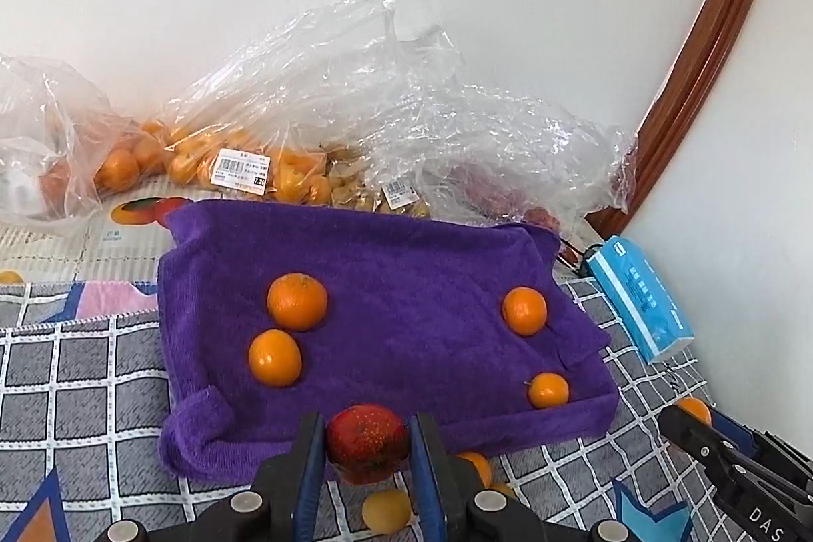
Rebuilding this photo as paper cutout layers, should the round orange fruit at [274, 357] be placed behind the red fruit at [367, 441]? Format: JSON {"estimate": "yes"}
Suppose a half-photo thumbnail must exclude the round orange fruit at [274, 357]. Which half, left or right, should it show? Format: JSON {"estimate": "right"}
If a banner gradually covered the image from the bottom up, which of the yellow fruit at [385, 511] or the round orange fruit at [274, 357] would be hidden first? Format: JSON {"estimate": "the yellow fruit"}
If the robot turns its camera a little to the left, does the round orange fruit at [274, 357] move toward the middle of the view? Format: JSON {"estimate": "yes"}
